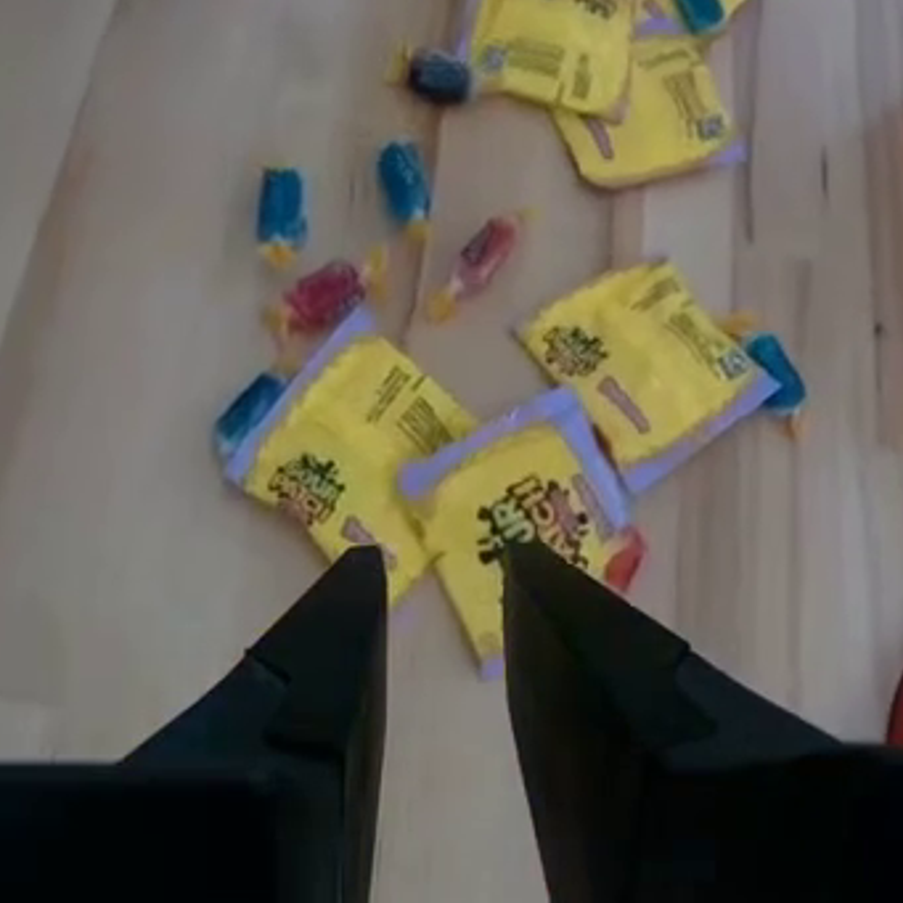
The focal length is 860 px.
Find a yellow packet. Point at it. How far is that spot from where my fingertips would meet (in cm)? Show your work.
Where the fingertips would meet: at (424, 578), depth ≈ 10.9 cm
Yellow packet: at (626, 342), depth ≈ 33.0 cm
Ahead = object depth − fingertip depth = 33.0 − 10.9 = 22.1 cm
Right of the fingertips ≈ 9.9 cm
Down from the fingertips ≈ -5.2 cm
Straight-line distance = √(ahead² + right² + down²) = √(22.1² + 9.9² + (-5.2)²) = 24.8 cm
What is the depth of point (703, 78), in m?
0.377
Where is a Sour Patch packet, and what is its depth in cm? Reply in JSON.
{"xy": [520, 483], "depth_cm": 29.7}
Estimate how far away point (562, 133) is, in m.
0.365
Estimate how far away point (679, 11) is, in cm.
39.8
